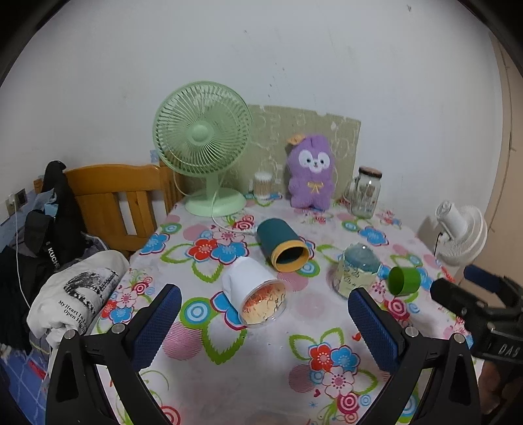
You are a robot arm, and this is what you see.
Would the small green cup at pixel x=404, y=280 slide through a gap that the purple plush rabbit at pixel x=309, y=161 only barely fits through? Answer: yes
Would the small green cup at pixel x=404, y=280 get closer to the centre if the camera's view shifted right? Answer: yes
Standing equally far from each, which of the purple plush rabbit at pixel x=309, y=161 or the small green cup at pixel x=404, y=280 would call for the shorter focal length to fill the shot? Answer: the purple plush rabbit
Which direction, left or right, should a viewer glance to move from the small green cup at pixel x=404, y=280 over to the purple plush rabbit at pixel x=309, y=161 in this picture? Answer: left
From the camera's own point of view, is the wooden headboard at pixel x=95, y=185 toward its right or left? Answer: left
